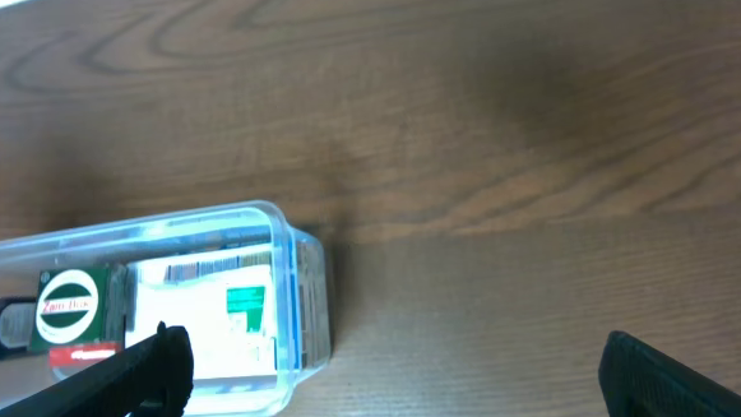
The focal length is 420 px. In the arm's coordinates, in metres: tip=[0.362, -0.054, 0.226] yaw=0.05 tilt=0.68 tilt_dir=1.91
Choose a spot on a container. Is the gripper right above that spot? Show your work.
Container: pixel (234, 230)
Where the gripper would land: (466, 320)
Offset right in the image ~ -0.164 m
Offset up in the image ~ 0.066 m
Image right, in the arm's axes = (cos(yaw), sin(yaw)) = (cos(0.05), sin(0.05)) = (0.999, 0.050)
Image up, in the arm's axes = (-sin(yaw), cos(yaw)) = (-0.050, 0.999)
Move = offset right * image right + offset up * image up = -0.164 * (0.999, 0.050) + 0.066 * (-0.050, 0.999) = (-0.167, 0.058) m
New position = tip + move = (0.362, -0.054) + (-0.167, 0.058) = (0.195, 0.004) m
Length of the move = sqrt((-0.167)**2 + 0.058**2) = 0.177 m
Lined up (within 0.02 m)? 0.177 >= 0.02, so no
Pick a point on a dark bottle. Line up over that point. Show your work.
Dark bottle: pixel (12, 309)
Where the gripper would land: (466, 320)
Offset right in the image ~ -0.373 m
Offset up in the image ~ 0.007 m
Image right, in the arm's axes = (cos(yaw), sin(yaw)) = (cos(0.05), sin(0.05)) = (0.999, 0.050)
Image up, in the arm's axes = (-sin(yaw), cos(yaw)) = (-0.050, 0.999)
Move = offset right * image right + offset up * image up = -0.373 * (0.999, 0.050) + 0.007 * (-0.050, 0.999) = (-0.373, -0.012) m
New position = tip + move = (0.362, -0.054) + (-0.373, -0.012) = (-0.011, -0.066) m
Length of the move = sqrt((-0.373)**2 + (-0.012)**2) = 0.373 m
Lined up already (within 0.02 m)? 0.373 >= 0.02, so no
